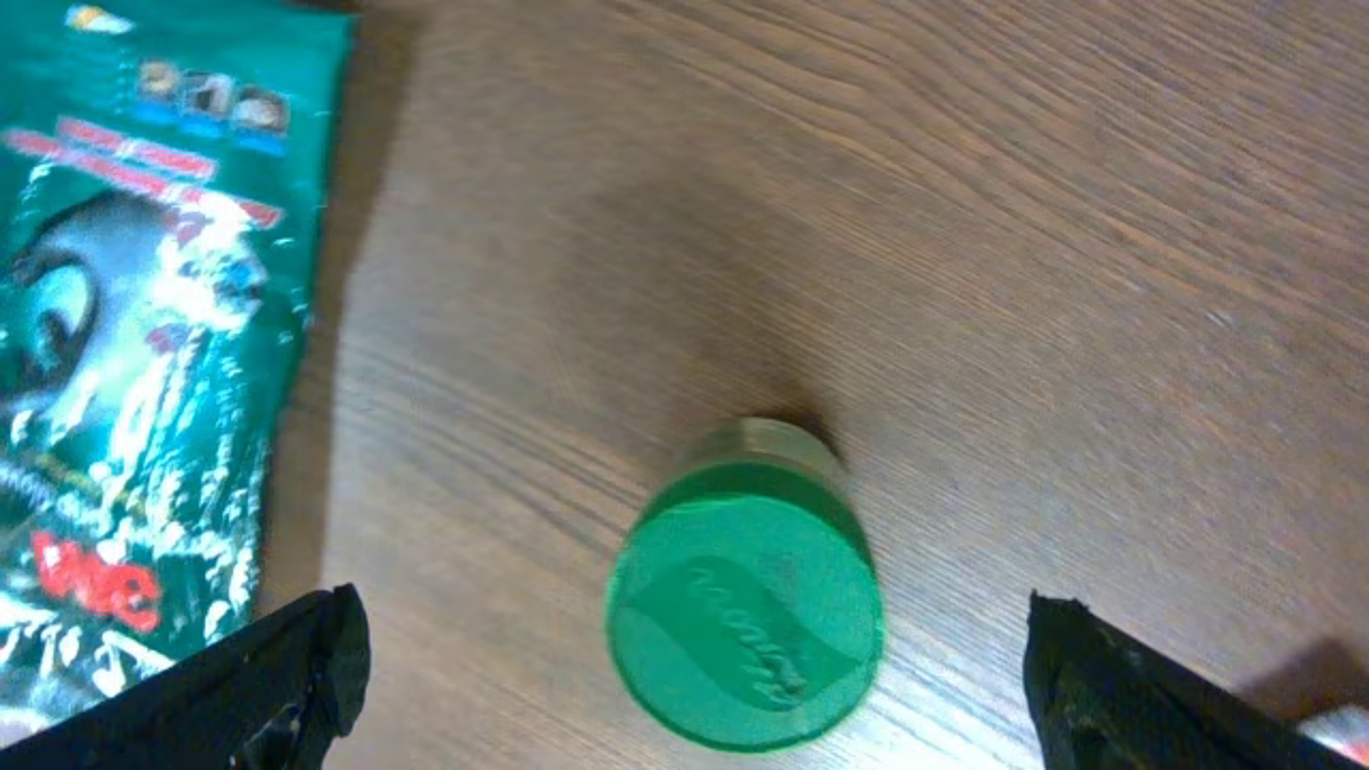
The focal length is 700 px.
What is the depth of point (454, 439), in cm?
25.4
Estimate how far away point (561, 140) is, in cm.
23.2
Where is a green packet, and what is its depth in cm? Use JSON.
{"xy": [167, 97], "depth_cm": 22.3}
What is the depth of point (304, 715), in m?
0.086
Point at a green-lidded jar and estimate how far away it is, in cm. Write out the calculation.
Pixel: (743, 589)
Endpoints: (609, 633), (867, 549)
Size in pixels = √((867 - 609)² + (633 - 549)²) = 271 px
Real size ≈ 6.3 cm
Distance from the camera = focal length × real size / size in pixels = 700 × 6.3 / 271 = 16.3 cm
